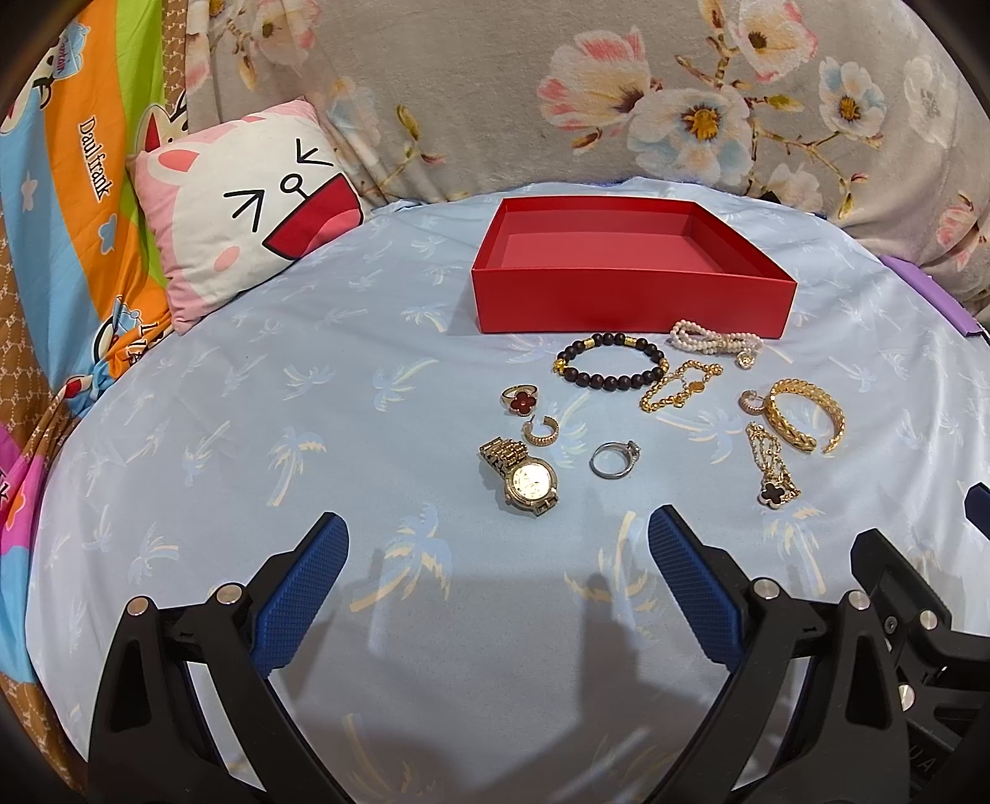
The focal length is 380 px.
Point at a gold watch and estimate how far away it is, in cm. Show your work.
Location: (531, 478)
Edge pixels: (505, 439), (544, 512)
Size in pixels = √((544 − 505)² + (512 − 439)²) = 83 px
True size ≈ 3.8 cm
Distance = focal length × true size / size in pixels = 380 × 3.8 / 83 = 17.4 cm
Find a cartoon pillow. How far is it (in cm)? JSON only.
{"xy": [235, 199], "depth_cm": 38.1}
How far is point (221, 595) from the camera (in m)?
0.060
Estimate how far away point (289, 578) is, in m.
0.074
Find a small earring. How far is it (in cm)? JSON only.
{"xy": [548, 420], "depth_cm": 19.6}
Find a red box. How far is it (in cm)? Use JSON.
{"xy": [565, 280], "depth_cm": 23.7}
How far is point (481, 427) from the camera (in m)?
0.201
